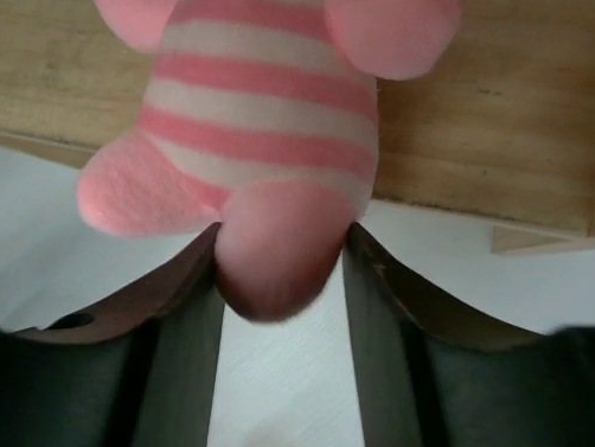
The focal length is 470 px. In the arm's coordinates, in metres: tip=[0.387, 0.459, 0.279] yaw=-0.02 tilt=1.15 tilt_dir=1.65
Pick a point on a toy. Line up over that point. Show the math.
Toy: pixel (262, 106)
Going straight down, the gripper lands at: (285, 231)
Error right in the picture ≈ 0.001 m
Error up in the picture ≈ 0.029 m
Picture right, in the arm's axes = (cos(yaw), sin(yaw)) = (cos(-0.02), sin(-0.02)) = (1.000, -0.020)
Picture up, in the arm's axes = (-sin(yaw), cos(yaw)) = (0.020, 1.000)
Move = error right · picture right + error up · picture up = 0.001 · (1.000, -0.020) + 0.029 · (0.020, 1.000) = (0.002, 0.029) m
Target = tip + move = (0.387, 0.459) + (0.002, 0.029) = (0.389, 0.488) m
Distance to move = √(0.002² + 0.029²) = 0.029 m
Lined up to begin with (within 0.02 m)? 0.029 ≥ 0.02, so no
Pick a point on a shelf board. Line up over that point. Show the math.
Shelf board: pixel (13, 34)
Going straight down, the gripper lands at: (285, 231)
Error right in the picture ≈ -0.161 m
Error up in the picture ≈ 0.114 m
Picture right, in the arm's axes = (cos(yaw), sin(yaw)) = (cos(-0.02), sin(-0.02)) = (1.000, -0.020)
Picture up, in the arm's axes = (-sin(yaw), cos(yaw)) = (0.020, 1.000)
Move = error right · picture right + error up · picture up = -0.161 · (1.000, -0.020) + 0.114 · (0.020, 1.000) = (-0.159, 0.117) m
Target = tip + move = (0.387, 0.459) + (-0.159, 0.117) = (0.228, 0.576) m
Distance to move = √((-0.159)² + 0.117²) = 0.197 m
Lined up to begin with (within 0.02 m)? 0.197 ≥ 0.02, so no
